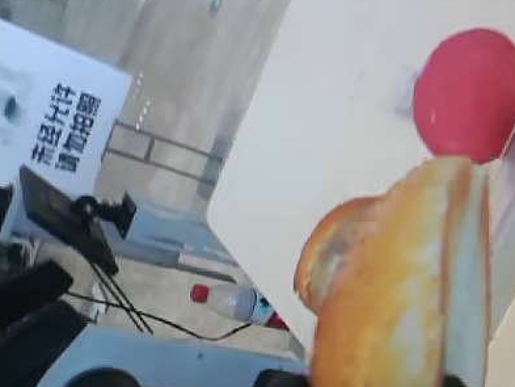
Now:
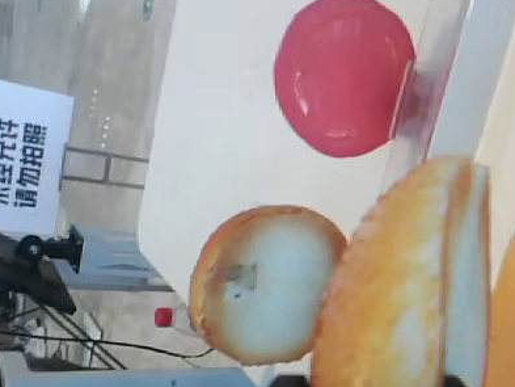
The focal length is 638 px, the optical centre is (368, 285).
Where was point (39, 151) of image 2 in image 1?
[90, 121]
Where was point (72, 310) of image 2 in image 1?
[115, 271]
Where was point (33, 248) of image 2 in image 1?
[88, 207]
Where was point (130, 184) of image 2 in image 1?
[167, 166]
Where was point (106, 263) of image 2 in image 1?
[151, 233]
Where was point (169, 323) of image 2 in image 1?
[204, 299]
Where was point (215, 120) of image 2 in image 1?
[311, 118]
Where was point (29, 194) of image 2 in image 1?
[72, 160]
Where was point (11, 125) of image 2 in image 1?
[68, 91]
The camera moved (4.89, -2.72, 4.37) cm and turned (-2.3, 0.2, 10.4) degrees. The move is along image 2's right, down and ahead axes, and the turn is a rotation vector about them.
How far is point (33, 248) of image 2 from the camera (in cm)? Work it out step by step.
Same point in image 1: (88, 207)
Lens distortion: small
Without the rotation = (88, 207) rotated by (2.3, -0.2, -10.4) degrees = (72, 233)
Disparity in x = 72 - 33 = 39 px
Pixels from centre = 72 - 368 = -296 px
Depth = (focal length * move right - pixels from centre * move ahead) / disparity = (638 * 4.89 - (-296) * 4.37) / 39 = (3119.82 - (-1293.52)) / 39 = 4413.34 / 39 = 113.2 cm
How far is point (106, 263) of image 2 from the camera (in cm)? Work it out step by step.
Same point in image 1: (151, 233)
Lens distortion: small
Without the rotation = (151, 233) rotated by (2.3, -0.2, -10.4) degrees = (140, 248)
Disparity in x = 140 - 106 = 34 px
Pixels from centre = 140 - 368 = -228 px
Depth = (focal length * move right - pixels from centre * move ahead) / disparity = (638 * 4.89 - (-228) * 4.37) / 34 = (3119.82 - (-996.36)) / 34 = 4116.18 / 34 = 121.1 cm
